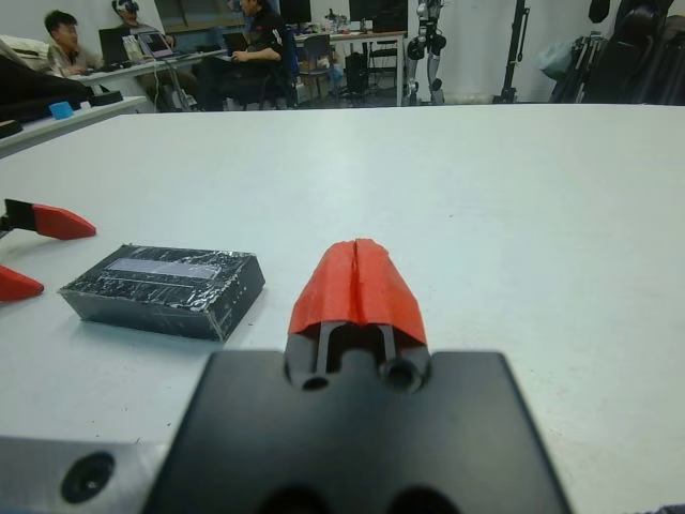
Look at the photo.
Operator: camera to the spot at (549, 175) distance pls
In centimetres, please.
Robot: It's roughly 34.1 cm from the lens.
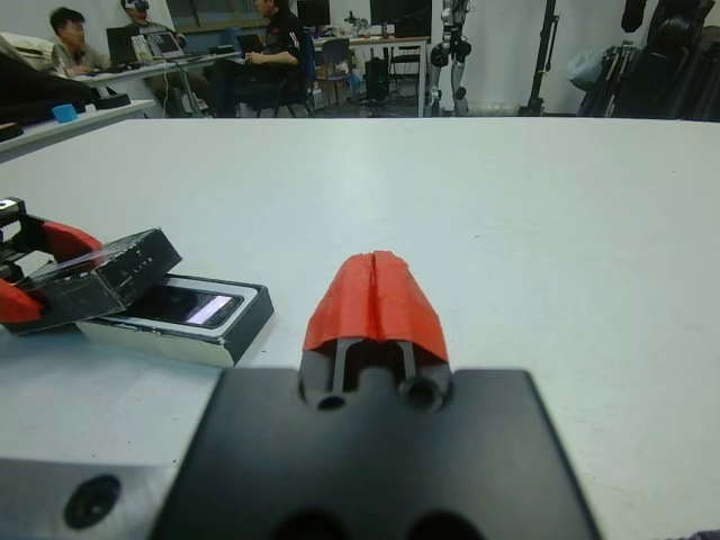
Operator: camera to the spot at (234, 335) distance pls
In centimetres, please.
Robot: It's roughly 17.9 cm from the lens.
